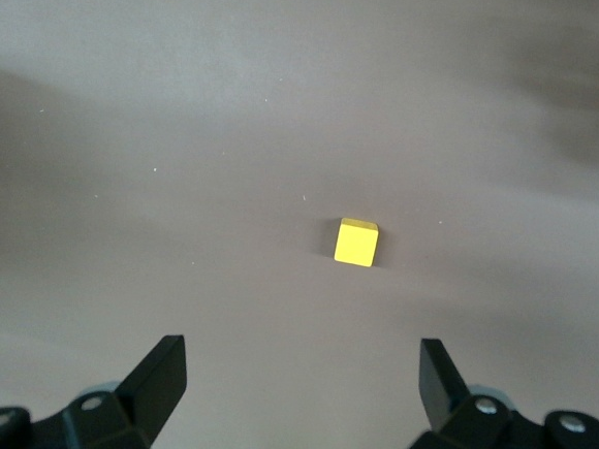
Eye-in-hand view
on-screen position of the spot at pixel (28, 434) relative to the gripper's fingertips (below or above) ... below
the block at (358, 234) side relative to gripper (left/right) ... right
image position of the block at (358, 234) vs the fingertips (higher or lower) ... higher
